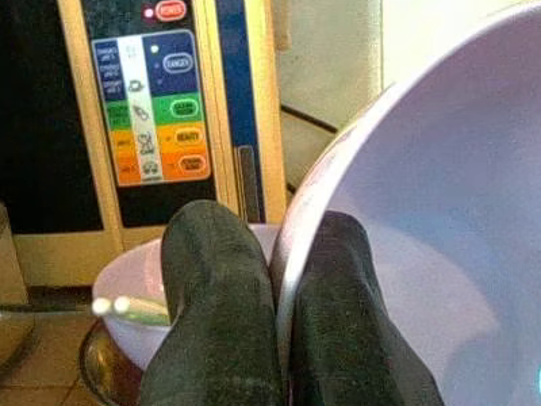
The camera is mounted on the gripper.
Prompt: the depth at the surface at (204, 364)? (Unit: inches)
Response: Its depth is about 2.3in.

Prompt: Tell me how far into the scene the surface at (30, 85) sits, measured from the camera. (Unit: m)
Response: 0.354m or so.

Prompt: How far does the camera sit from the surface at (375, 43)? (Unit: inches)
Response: That's 19.9in.

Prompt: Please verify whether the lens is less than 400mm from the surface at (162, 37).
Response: yep

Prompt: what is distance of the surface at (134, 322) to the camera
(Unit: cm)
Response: I'd estimate 25.2cm.

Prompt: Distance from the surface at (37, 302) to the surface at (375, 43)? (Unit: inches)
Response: I get 14.3in.

